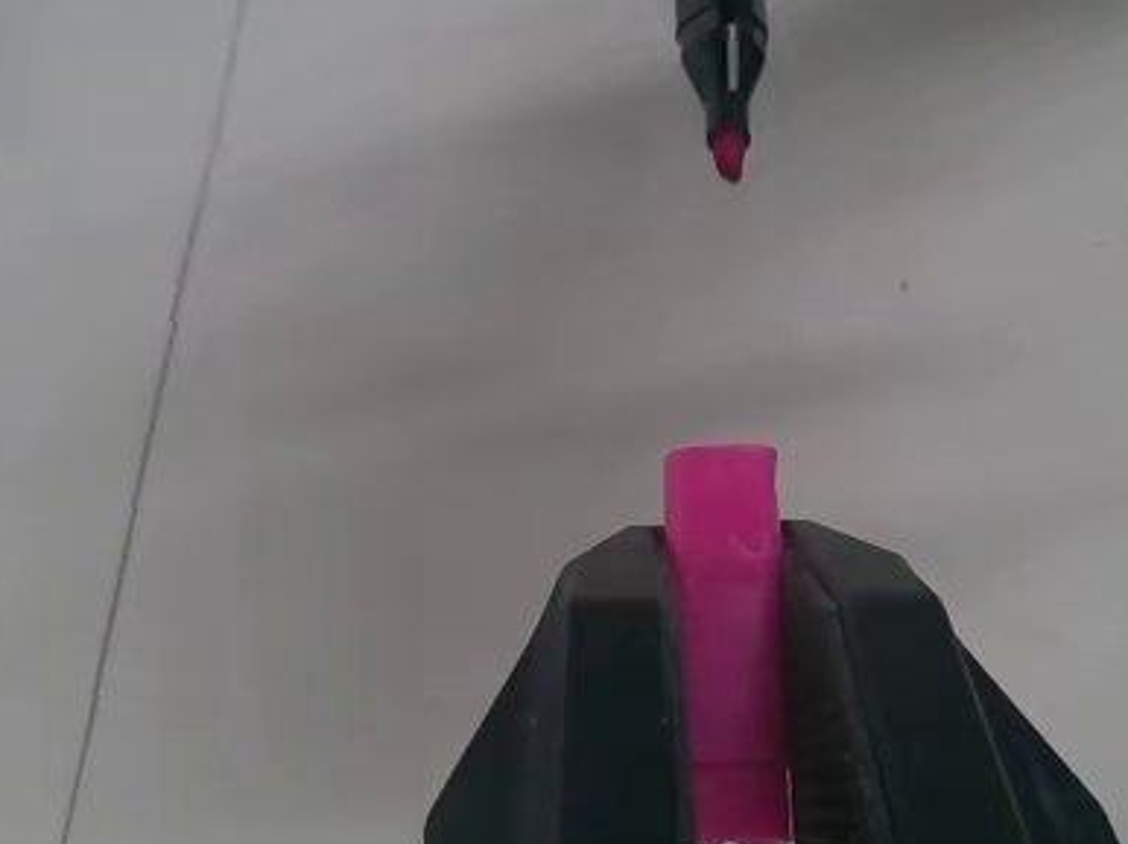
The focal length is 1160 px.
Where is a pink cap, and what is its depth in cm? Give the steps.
Position in the image: (717, 489)
Opposite edges: (721, 447), (733, 841)
Size in the image = √((733 - 721)² + (841 - 447)²) = 394 px
Physical size ≈ 3.1 cm
Distance = focal length · physical size / size in the image = 1160 · 3.1 / 394 = 9.1 cm
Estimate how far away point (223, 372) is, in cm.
27.2
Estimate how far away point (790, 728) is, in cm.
8.8
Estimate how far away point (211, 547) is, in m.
0.244
